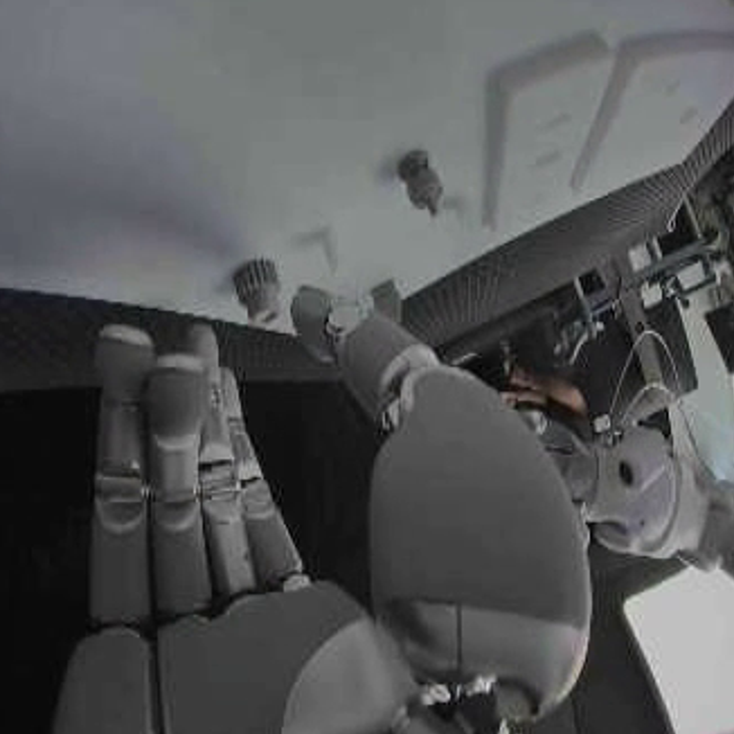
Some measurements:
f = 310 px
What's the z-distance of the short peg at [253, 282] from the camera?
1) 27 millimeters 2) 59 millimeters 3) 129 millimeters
3)
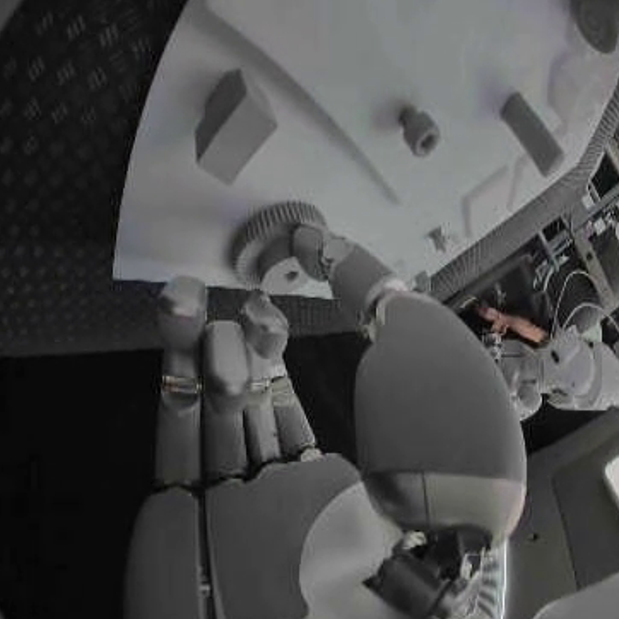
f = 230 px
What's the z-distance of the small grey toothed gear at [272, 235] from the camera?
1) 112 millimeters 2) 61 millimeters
1)
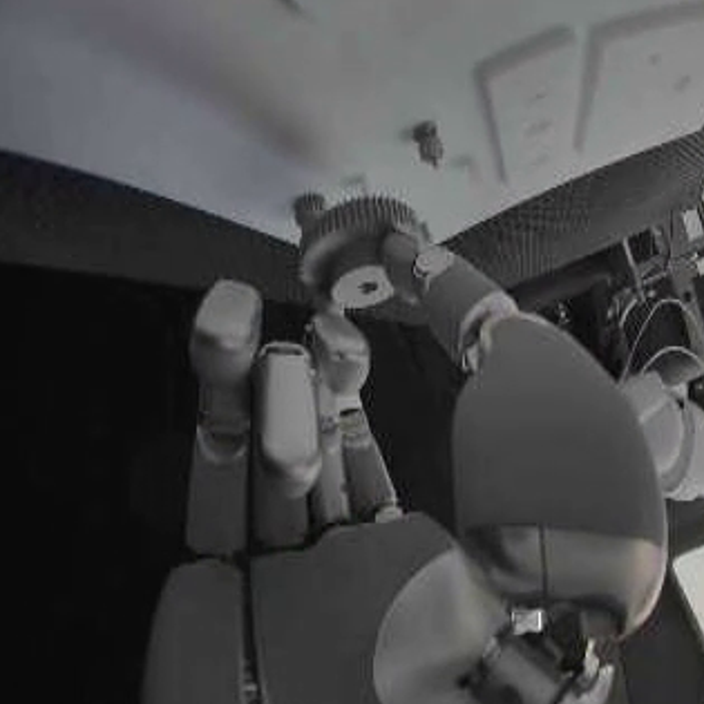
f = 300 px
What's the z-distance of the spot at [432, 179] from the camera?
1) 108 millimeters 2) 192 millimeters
2)
